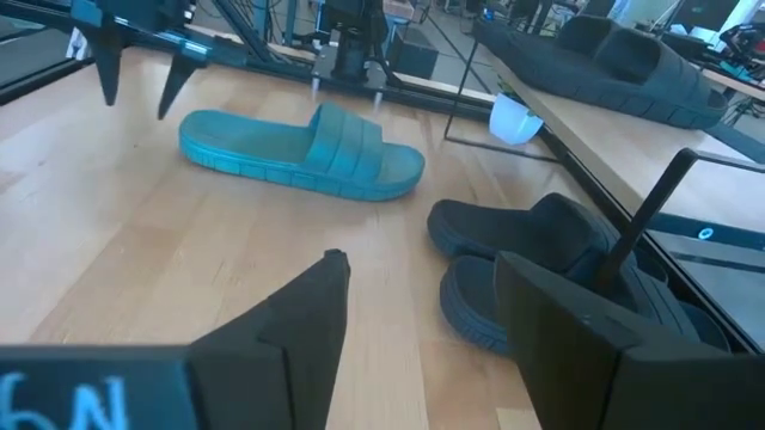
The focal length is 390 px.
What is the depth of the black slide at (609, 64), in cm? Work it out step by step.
True size ~ 26.7 cm
Endpoints: (473, 28), (719, 93)
Size in pixels = sqrt((719 - 473)**2 + (93 - 28)**2) = 254 px
Depth = focal length * true size / size in pixels = 390 * 26.7 / 254 = 41.0 cm
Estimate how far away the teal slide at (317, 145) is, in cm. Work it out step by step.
True size ~ 26.4 cm
Endpoints: (185, 118), (422, 168)
Size in pixels = sqrt((422 - 185)**2 + (168 - 118)**2) = 242 px
Depth = focal length * true size / size in pixels = 390 * 26.4 / 242 = 42.5 cm
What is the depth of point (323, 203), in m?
0.399
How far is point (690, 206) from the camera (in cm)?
21.8
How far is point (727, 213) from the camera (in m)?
0.222
